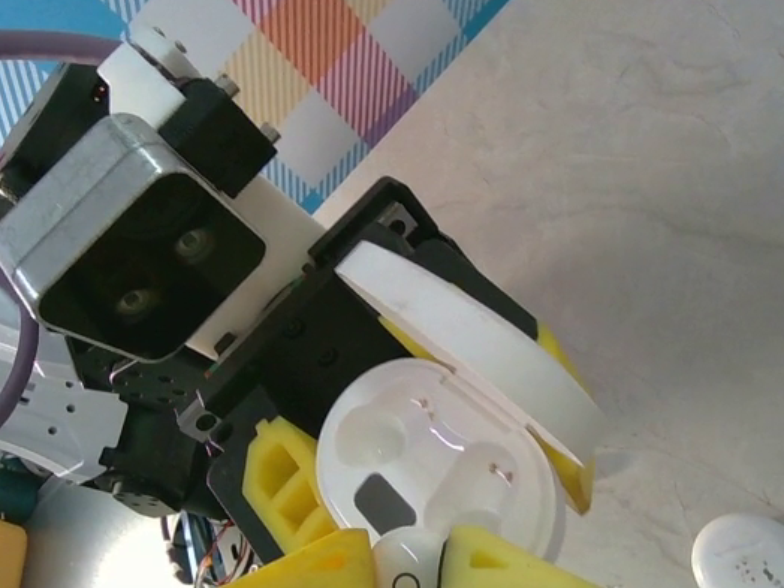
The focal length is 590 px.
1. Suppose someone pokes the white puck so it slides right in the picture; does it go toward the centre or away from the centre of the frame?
Away from the centre
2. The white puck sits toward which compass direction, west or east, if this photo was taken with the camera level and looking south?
West
